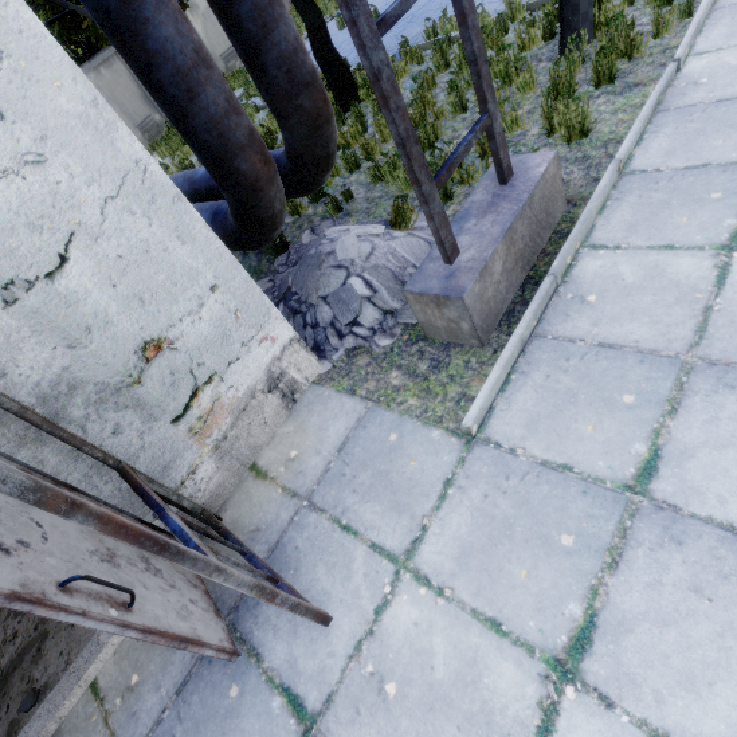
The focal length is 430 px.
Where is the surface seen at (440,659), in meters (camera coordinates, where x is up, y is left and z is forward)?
(-1.59, -0.39, 2.35)

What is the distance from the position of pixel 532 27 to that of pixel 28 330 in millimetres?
7789

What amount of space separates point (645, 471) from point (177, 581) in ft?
10.0

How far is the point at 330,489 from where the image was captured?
3.36 metres

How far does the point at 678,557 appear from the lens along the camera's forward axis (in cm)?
220

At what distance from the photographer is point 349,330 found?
4275 millimetres

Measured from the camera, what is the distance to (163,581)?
2.75 meters

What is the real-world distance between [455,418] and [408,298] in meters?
1.05

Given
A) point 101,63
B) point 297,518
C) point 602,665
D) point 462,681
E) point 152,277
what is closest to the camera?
point 602,665

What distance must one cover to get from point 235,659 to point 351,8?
152 inches

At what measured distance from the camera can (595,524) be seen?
8.02ft

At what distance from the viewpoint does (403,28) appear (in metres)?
11.3

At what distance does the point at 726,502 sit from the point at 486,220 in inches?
97.4

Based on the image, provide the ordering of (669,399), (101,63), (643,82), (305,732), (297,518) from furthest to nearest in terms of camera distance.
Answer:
(101,63) → (643,82) → (297,518) → (669,399) → (305,732)

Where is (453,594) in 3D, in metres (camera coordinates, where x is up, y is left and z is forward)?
(-1.32, -0.49, 2.53)

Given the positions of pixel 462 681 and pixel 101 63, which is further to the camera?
pixel 101 63

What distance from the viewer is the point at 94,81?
1684 cm

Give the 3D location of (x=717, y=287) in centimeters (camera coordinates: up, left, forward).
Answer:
(54, -234, 302)

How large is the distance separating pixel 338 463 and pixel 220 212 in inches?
124

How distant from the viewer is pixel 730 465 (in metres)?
2.35

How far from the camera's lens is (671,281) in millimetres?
3201

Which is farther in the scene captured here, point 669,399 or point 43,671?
point 43,671

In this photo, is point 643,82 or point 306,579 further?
point 643,82
